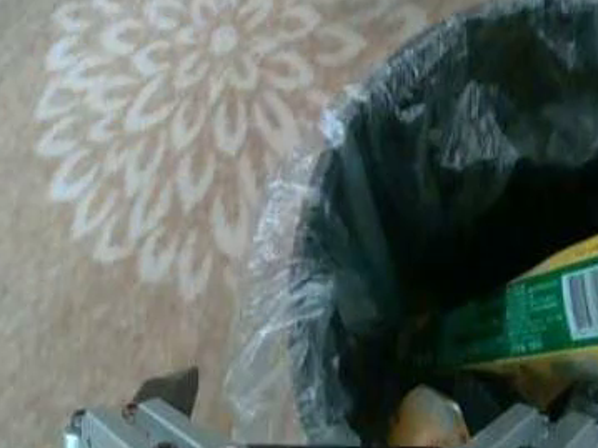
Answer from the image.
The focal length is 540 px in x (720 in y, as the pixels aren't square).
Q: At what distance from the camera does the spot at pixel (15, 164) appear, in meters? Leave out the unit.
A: 0.680
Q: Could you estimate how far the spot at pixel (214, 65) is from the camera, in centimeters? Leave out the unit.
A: 67.0
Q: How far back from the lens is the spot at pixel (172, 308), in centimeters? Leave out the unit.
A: 58.9
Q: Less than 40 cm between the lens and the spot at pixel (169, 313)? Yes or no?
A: No
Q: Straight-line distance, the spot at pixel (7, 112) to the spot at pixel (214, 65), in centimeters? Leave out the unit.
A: 28.2
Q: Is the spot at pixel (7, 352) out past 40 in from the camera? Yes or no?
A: No
